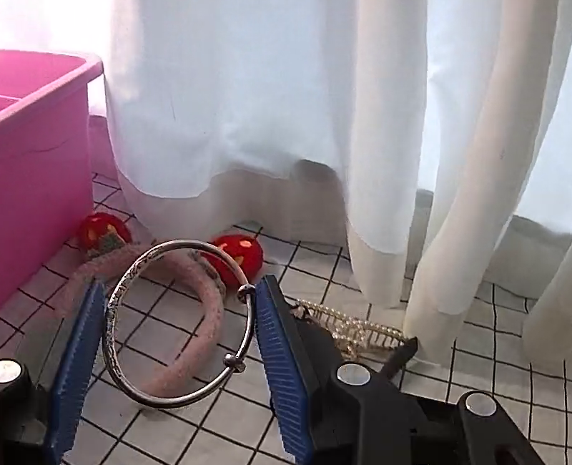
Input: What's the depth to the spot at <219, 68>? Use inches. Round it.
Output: About 15 inches.
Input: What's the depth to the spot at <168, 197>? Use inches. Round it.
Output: About 16 inches.
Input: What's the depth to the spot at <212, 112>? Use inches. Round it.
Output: About 15 inches.
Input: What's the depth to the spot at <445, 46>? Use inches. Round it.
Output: About 14 inches.
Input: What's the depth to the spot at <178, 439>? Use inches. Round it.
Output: About 12 inches.
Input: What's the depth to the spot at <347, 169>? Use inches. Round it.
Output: About 16 inches.
